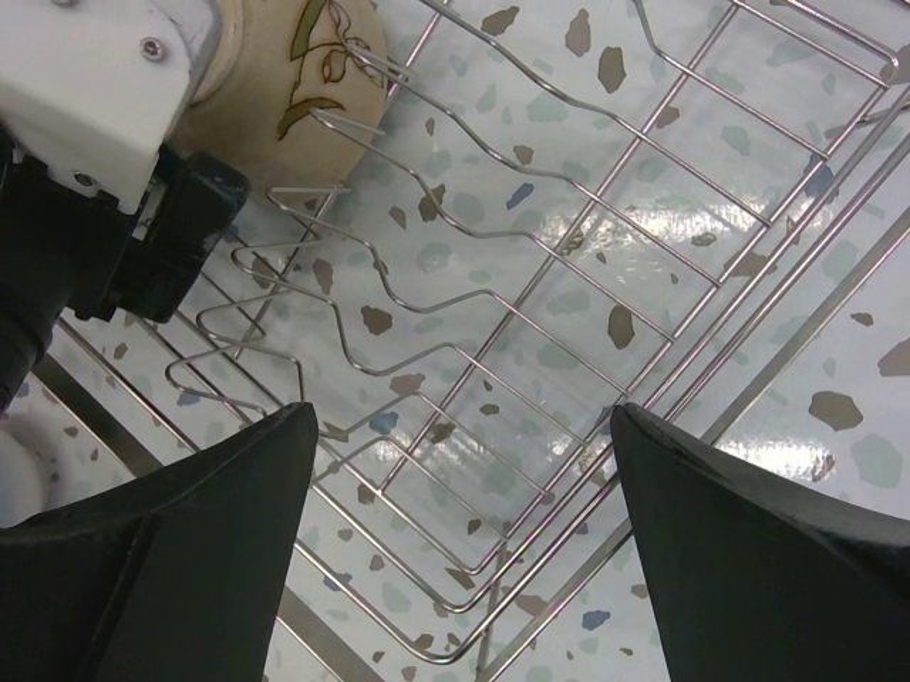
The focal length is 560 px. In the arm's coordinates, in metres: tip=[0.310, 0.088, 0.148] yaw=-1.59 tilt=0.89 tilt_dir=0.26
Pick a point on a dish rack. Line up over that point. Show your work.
Dish rack: at (623, 270)
Spot straight below the gripper: (551, 375)
Error right in the image ≈ 0.034 m
Error up in the image ≈ 0.051 m
Image right, in the arm's axes = (cos(yaw), sin(yaw)) = (cos(-1.59), sin(-1.59)) = (-0.019, -1.000)
Image up, in the arm's axes = (-sin(yaw), cos(yaw)) = (1.000, -0.019)
Move = error right * image right + error up * image up = 0.034 * (-0.019, -1.000) + 0.051 * (1.000, -0.019) = (0.050, -0.035) m
New position = tip + move = (0.310, 0.088) + (0.050, -0.035) = (0.360, 0.053) m
Length of the move = sqrt(0.050^2 + (-0.035)^2) = 0.061 m
Lined up to begin with (within 0.02 m)? 0.061 >= 0.02, so no
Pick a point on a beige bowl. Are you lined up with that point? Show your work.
Beige bowl: at (282, 64)
Spot straight below the gripper: (551, 375)
Error right in the image ≈ -0.090 m
Error up in the image ≈ 0.126 m
Image right, in the arm's axes = (cos(yaw), sin(yaw)) = (cos(-1.59), sin(-1.59)) = (-0.019, -1.000)
Image up, in the arm's axes = (-sin(yaw), cos(yaw)) = (1.000, -0.019)
Move = error right * image right + error up * image up = -0.090 * (-0.019, -1.000) + 0.126 * (1.000, -0.019) = (0.128, 0.088) m
New position = tip + move = (0.310, 0.088) + (0.128, 0.088) = (0.438, 0.176) m
Length of the move = sqrt(0.128^2 + 0.088^2) = 0.155 m
Lined up (within 0.02 m)? 0.155 >= 0.02, so no
